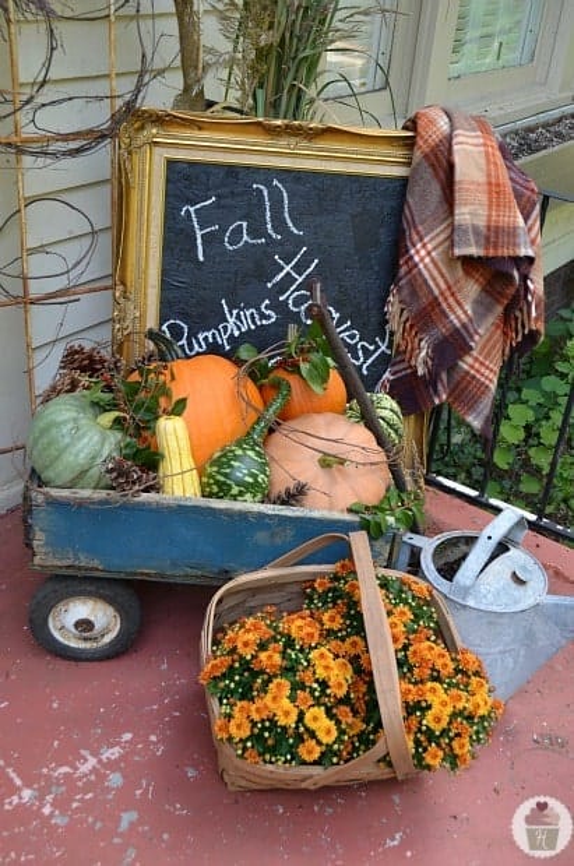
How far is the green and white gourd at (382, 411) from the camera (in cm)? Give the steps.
Endpoints: (347, 404), (403, 437)
True size ≈ 18.4 cm
Size in pixels = sqrt((403 - 347)^2 + (437 - 404)^2) = 65 px
Focal length ≈ 800 px
Depth = focal length * true size / size in pixels = 800 * 18.4 / 65 = 226.5 cm
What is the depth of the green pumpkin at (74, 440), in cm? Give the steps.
Endpoints: (78, 392), (78, 489)
True size ≈ 22.1 cm
Size in pixels = 489 - 392 = 97 px
Depth = focal length * true size / size in pixels = 800 * 22.1 / 97 = 182.3 cm
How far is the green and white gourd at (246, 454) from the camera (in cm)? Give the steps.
Endpoints: (278, 379), (252, 502)
True size ≈ 30.0 cm
Size in pixels = sqrt((278 - 252)^2 + (502 - 379)^2) = 126 px
Depth = focal length * true size / size in pixels = 800 * 30.0 / 126 = 190.5 cm
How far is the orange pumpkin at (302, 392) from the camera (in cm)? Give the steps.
Endpoints: (261, 397), (345, 386)
True size ≈ 23.1 cm
Size in pixels = sqrt((345 - 261)^2 + (397 - 386)^2) = 85 px
Depth = focal length * true size / size in pixels = 800 * 23.1 / 85 = 217.4 cm
